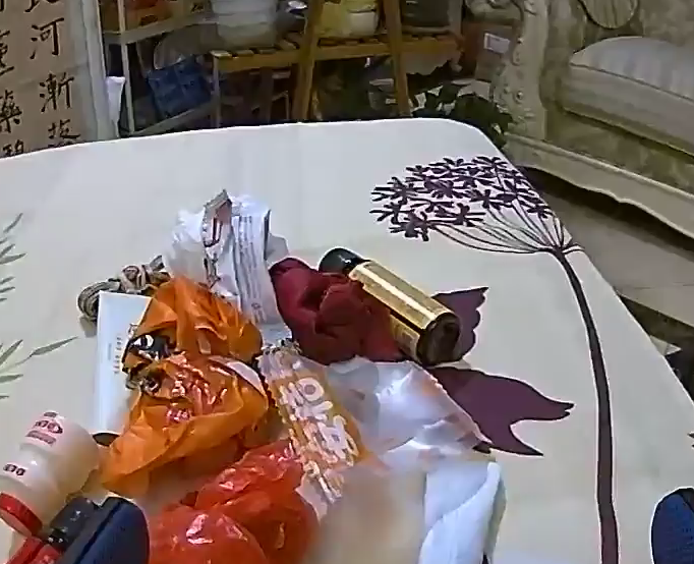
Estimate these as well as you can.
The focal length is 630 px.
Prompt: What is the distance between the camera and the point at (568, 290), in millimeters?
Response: Around 283 mm.

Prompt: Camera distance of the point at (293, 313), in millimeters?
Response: Depth: 222 mm.

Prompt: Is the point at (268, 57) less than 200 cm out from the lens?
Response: yep

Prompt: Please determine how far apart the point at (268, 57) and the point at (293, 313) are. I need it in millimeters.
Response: 1073 mm or so.

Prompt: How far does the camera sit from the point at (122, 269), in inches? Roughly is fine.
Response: 12 in.

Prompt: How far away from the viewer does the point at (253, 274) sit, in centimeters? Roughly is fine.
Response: Roughly 25 cm.

